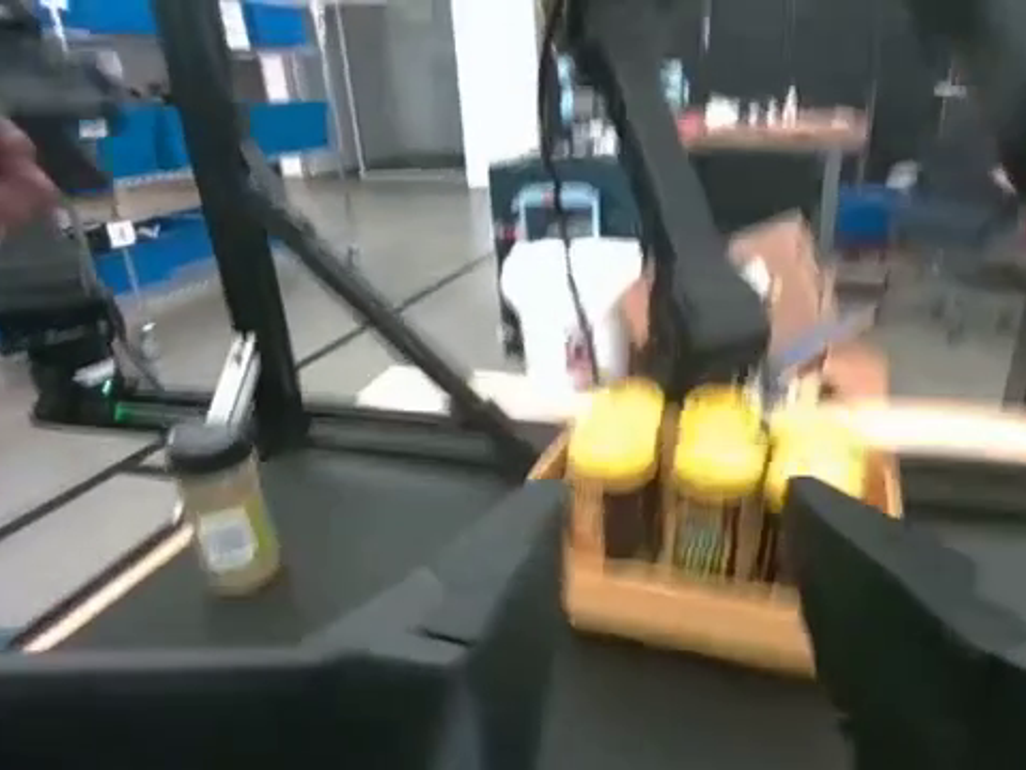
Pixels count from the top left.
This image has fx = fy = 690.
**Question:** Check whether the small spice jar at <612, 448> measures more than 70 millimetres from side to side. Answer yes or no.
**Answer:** No.

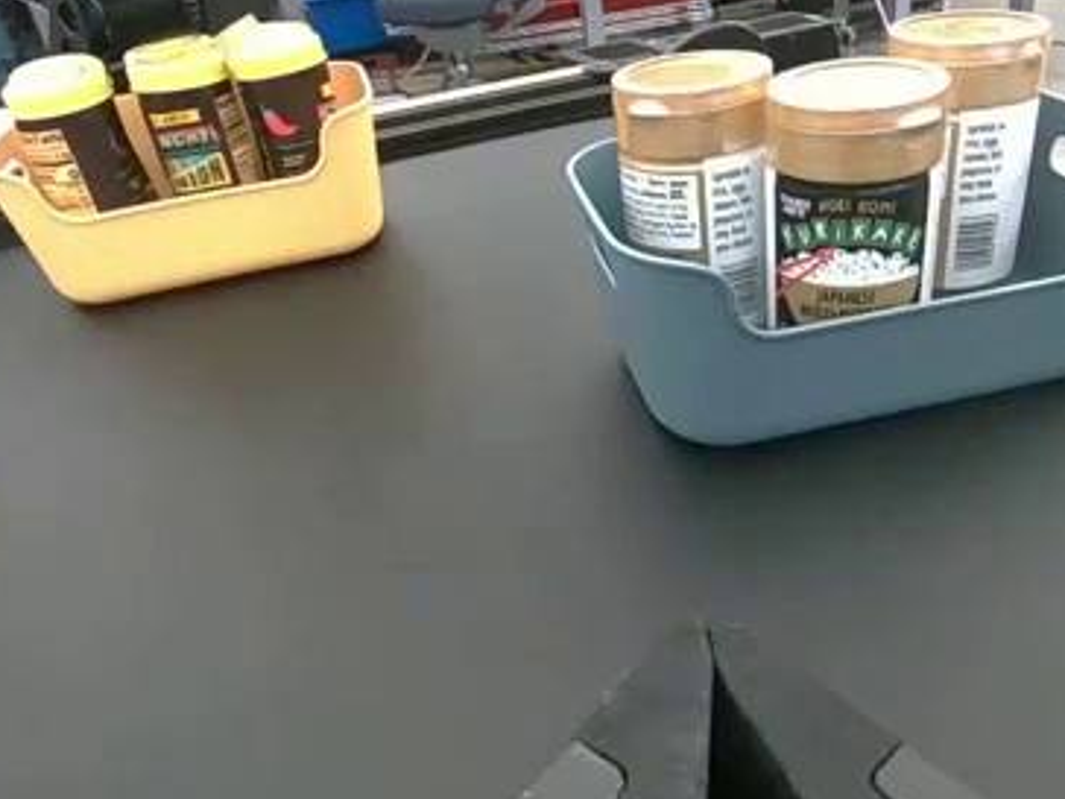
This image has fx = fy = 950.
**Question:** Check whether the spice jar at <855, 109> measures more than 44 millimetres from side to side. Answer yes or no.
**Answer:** Yes.

